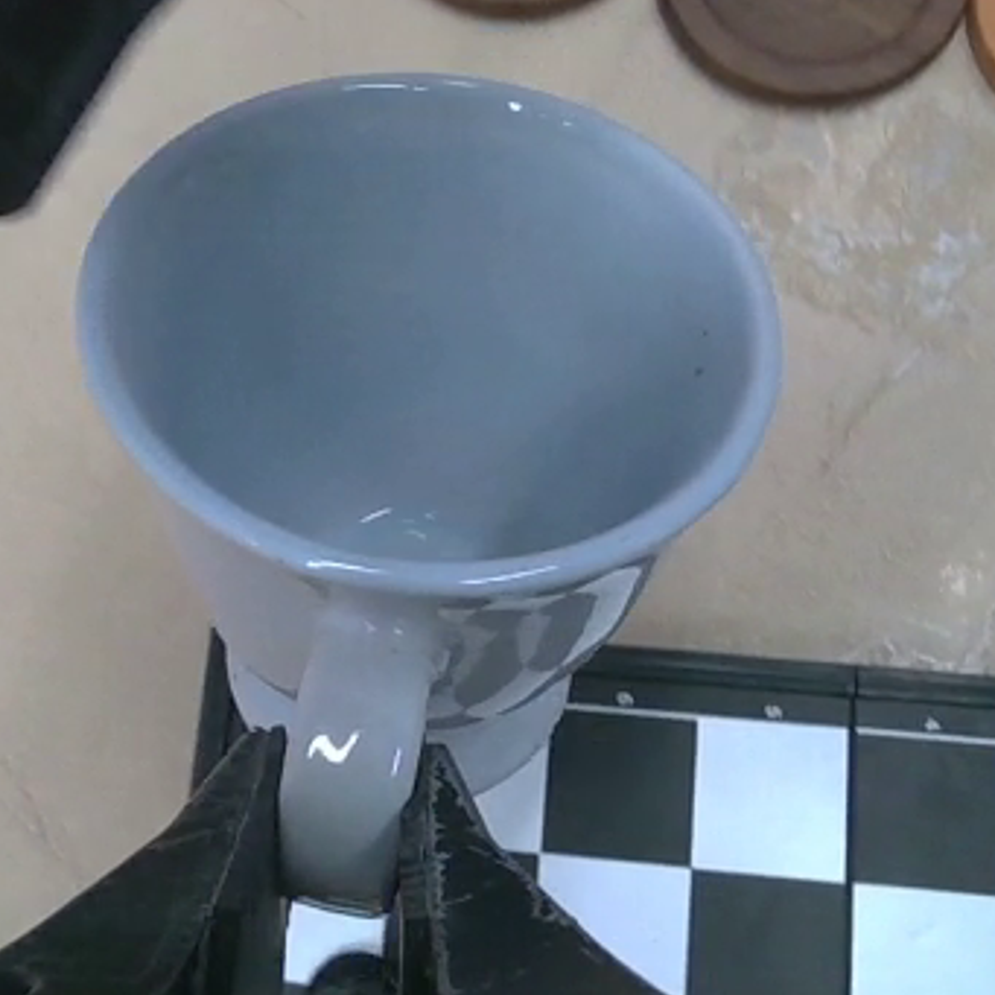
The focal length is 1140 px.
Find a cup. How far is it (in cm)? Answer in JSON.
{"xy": [433, 342], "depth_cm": 18.2}
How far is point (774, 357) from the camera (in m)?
0.136
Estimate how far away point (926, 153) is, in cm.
32.3
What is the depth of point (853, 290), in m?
0.316
